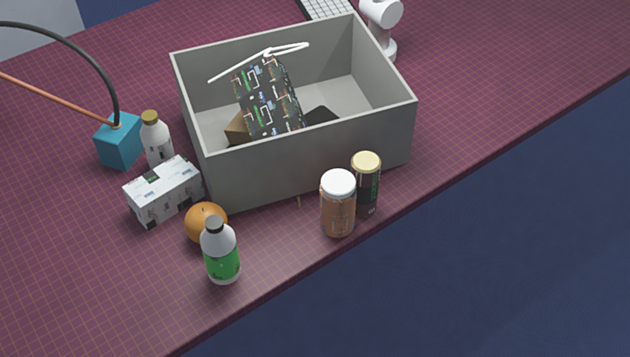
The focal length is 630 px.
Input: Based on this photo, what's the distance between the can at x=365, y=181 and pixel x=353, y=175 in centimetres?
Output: 2.5 centimeters
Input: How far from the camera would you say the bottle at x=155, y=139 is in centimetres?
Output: 120.0 centimeters
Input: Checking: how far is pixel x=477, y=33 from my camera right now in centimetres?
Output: 156.9 centimeters
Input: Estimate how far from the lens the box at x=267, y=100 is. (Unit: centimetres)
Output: 118.5 centimeters
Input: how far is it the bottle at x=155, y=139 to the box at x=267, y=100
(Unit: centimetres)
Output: 22.6 centimeters
